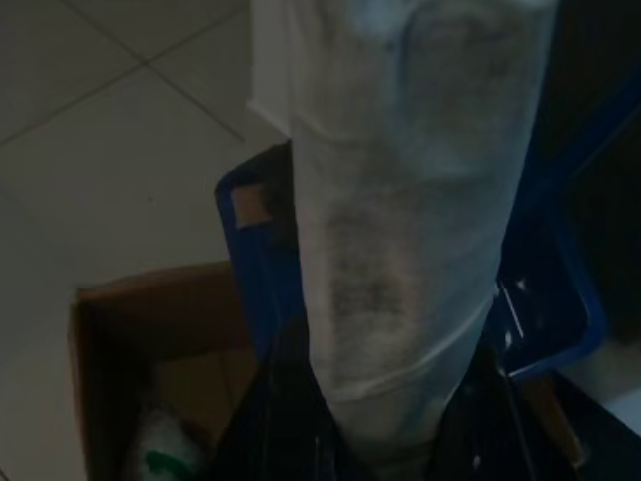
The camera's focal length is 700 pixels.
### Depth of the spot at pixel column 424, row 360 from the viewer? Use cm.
6.6 centimeters.

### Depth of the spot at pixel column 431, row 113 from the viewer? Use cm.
5.9 centimeters.

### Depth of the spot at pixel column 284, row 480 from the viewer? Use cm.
6.5 centimeters.

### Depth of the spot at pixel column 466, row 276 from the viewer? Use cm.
6.3 centimeters.

